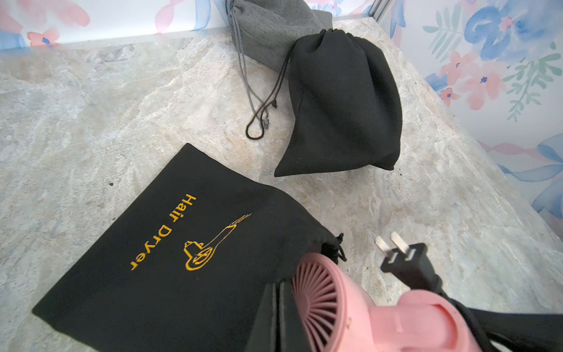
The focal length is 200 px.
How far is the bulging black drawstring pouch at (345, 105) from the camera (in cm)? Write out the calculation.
True span ≈ 14.7 cm
Opposite edges: (291, 101), (401, 110)
Apparent span = √((401 - 291)² + (110 - 101)²) = 110 px
Distance from the camera = focal length × true span / apparent span = 200 × 14.7 / 110 = 26.7 cm
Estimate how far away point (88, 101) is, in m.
0.275
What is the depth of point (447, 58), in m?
0.507
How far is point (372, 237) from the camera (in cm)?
30.4
